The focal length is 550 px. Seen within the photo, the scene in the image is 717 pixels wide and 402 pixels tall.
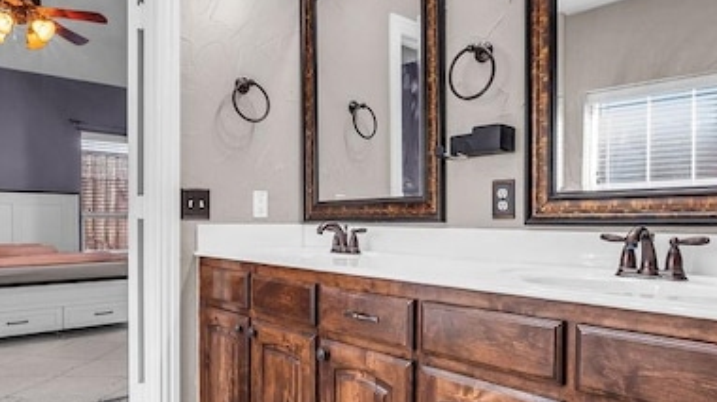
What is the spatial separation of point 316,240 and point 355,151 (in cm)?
44

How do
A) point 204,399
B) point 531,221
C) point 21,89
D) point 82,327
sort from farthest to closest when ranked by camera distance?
point 21,89 > point 82,327 > point 204,399 > point 531,221

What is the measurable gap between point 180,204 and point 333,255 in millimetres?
637

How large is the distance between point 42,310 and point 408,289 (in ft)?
13.0

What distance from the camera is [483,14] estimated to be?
1.79 meters

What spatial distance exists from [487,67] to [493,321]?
0.94 metres

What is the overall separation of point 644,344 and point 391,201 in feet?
3.98

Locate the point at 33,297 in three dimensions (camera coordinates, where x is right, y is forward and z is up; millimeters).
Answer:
(-2539, 4170, -752)

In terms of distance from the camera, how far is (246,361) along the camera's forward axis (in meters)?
1.82

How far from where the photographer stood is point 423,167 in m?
1.96

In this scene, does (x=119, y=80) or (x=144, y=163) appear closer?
(x=144, y=163)

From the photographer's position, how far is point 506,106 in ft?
5.63

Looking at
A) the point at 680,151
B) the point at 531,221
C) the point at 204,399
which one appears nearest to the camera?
the point at 680,151

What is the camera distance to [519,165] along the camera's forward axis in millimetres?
1686

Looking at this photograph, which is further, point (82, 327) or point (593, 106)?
point (82, 327)

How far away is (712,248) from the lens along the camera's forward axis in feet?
4.32

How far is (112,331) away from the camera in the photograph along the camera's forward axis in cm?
455

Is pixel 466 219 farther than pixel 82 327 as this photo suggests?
No

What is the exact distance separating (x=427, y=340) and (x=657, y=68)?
93 centimetres

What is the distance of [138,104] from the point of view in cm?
211

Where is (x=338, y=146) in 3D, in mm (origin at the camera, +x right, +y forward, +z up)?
(-84, 2278, 226)

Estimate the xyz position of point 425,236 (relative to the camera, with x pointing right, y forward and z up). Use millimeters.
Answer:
(235, 1928, -128)

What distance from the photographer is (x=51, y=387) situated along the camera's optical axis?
3063 mm
